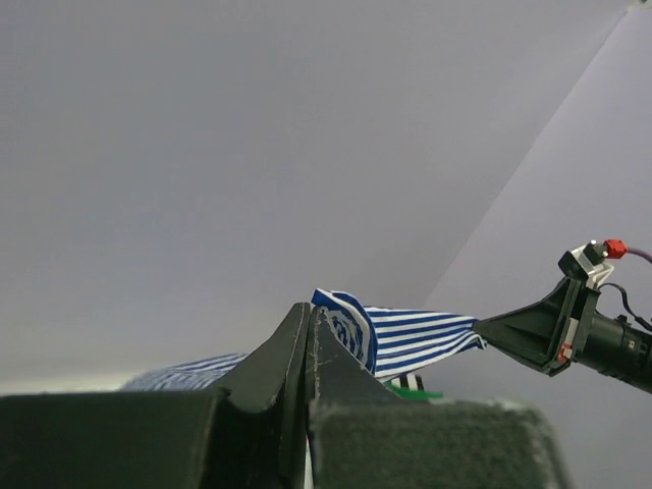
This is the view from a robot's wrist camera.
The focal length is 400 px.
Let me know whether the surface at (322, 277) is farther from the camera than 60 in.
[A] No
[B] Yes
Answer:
[A]
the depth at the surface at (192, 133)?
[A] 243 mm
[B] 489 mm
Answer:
[B]
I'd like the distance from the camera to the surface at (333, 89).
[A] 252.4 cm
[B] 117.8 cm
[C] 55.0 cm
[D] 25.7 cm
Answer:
[C]
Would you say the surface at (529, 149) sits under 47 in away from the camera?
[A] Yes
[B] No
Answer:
[A]
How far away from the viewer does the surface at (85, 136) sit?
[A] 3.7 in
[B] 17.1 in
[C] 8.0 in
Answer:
[B]
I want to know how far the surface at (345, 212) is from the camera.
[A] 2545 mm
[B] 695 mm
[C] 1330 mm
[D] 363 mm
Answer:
[B]
